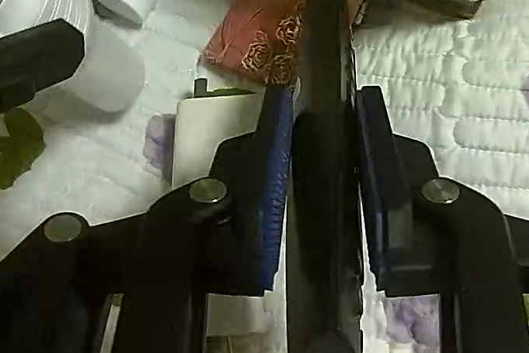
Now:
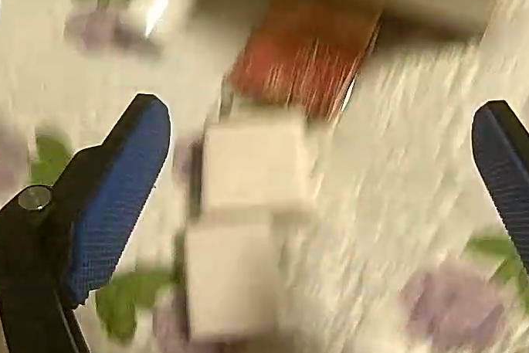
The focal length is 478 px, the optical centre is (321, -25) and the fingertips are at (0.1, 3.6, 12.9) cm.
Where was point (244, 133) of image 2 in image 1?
[218, 109]
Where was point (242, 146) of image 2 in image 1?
[216, 123]
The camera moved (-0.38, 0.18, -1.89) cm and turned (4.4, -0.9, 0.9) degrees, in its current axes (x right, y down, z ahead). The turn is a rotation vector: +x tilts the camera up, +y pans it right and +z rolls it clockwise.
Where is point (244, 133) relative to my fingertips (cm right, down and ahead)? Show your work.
Same point in image 1: (218, 109)
Lens distortion: small
Corrected for the turn = (218, 109) rotated by (-4.4, 0.9, -0.9) degrees = (226, 151)
Shift in x = 226 - 244 = -18 px
Pixels from centre = 226 - 321 = -95 px
Depth = (focal length * move right - pixels from centre * move ahead) / shift = (478 * (-0.38) - (-95) * (-1.89)) / (-18) = (-181.64 - 179.55) / (-18) = -361.19 / (-18) = 20.1 cm
Right of the camera: about -3.4 cm
Down from the camera: about 7.0 cm
Offset = (right, down, depth) - fingertips = (-3.4, 7.0, 20.1) - (0.1, 3.6, 12.9) = (-3.5, 3.4, 7.2) cm
Between the fingers? no
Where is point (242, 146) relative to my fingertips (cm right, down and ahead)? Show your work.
Same point in image 1: (216, 123)
Lens distortion: too large to triangulate
Depth: about 20.4 cm
Right of the camera: about -3.5 cm
Down from the camera: about 7.7 cm
Offset = (right, down, depth) - fingertips = (-3.5, 7.7, 20.4) - (0.1, 3.6, 12.9) = (-3.6, 4.1, 7.5) cm
Between the fingers? no
